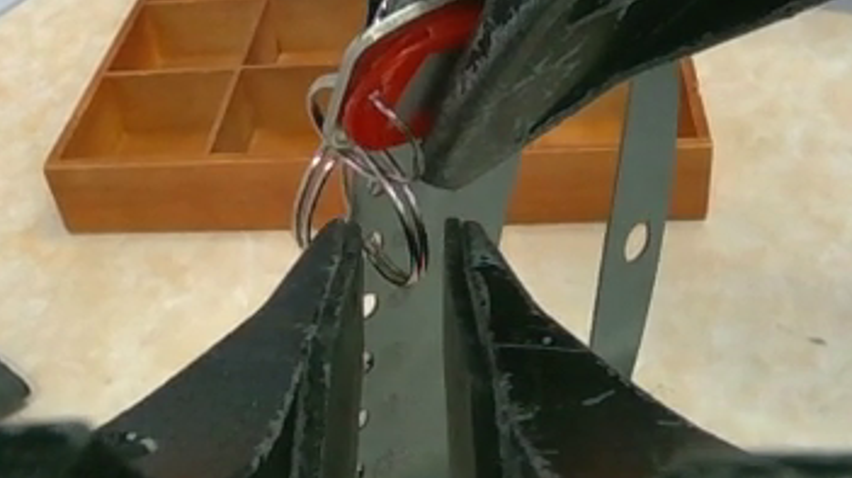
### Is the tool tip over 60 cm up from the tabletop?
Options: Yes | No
No

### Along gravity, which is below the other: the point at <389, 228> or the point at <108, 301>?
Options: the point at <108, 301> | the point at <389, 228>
the point at <108, 301>

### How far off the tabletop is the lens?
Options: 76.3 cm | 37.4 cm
37.4 cm

